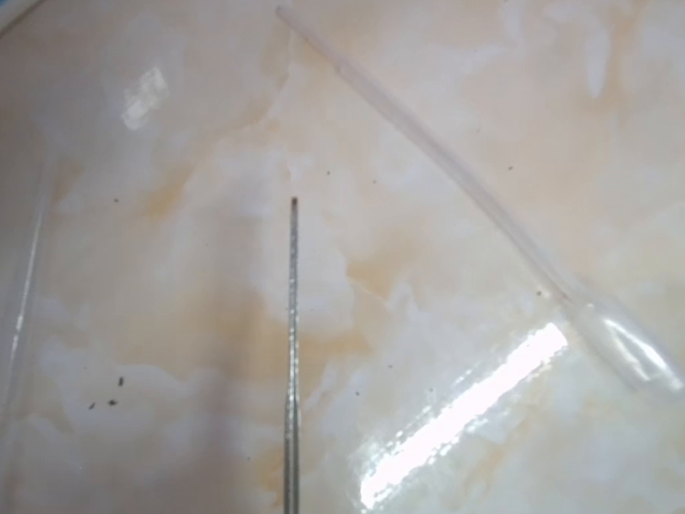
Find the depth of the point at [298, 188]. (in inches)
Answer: around 4.7 inches
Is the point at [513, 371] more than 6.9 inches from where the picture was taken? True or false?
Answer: false
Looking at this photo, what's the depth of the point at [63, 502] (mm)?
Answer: around 101 millimeters
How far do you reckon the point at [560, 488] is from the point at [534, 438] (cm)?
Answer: around 1.5 centimeters
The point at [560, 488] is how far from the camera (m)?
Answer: around 0.127 meters
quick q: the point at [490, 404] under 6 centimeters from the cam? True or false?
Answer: false
